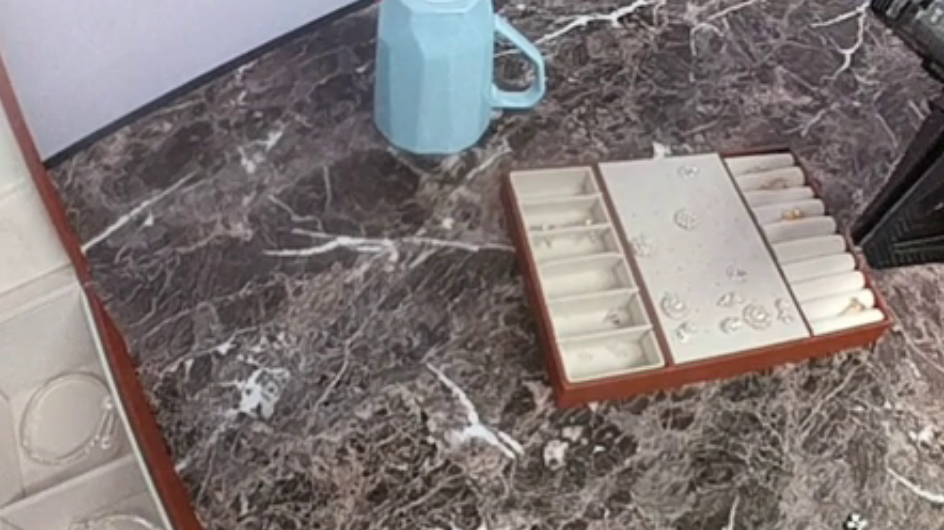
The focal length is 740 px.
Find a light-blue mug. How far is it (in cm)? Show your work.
Location: (441, 99)
Endpoints: (374, 113), (499, 15)
Span in pixels = √((499 - 374)² + (113 - 15)²) = 159 px
Actual span ≈ 10.6 cm
Distance = focal length · actual span / span in pixels = 740 · 10.6 / 159 = 49.3 cm
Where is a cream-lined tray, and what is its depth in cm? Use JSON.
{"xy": [701, 266], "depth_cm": 42.2}
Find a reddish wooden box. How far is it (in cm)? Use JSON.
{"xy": [3, 390], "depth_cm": 31.4}
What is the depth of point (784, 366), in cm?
40.6
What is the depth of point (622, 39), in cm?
60.8
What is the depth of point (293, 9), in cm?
57.9
